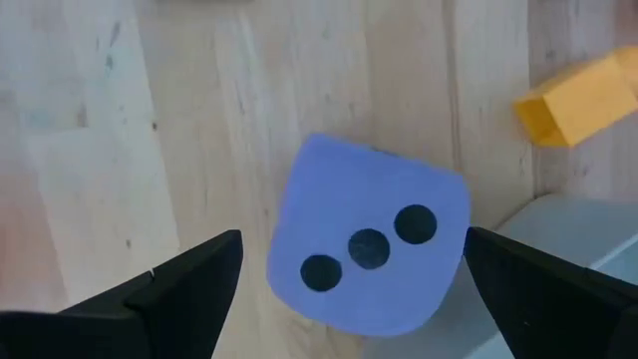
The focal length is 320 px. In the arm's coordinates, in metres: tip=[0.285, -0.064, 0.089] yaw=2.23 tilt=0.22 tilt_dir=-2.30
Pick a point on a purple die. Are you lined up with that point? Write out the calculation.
Purple die: at (368, 247)
Where the gripper would land: (349, 224)
Offset right in the picture: about 0.008 m
Offset up in the picture: about -0.010 m
Picture right, in the arm's axes = (cos(yaw), sin(yaw)) = (cos(2.23), sin(2.23)) = (-0.612, 0.790)
Picture up, in the arm's axes = (-sin(yaw), cos(yaw)) = (-0.790, -0.612)
Move = offset right * picture right + offset up * picture up = 0.008 * (-0.612, 0.790) + (-0.010) * (-0.790, -0.612) = (0.003, 0.012) m
Target = tip + move = (0.285, -0.064) + (0.003, 0.012) = (0.288, -0.052) m
Distance to move = sqrt(0.003^2 + 0.012^2) = 0.012 m
Lined up (within 0.02 m)? 0.012 < 0.02, so yes
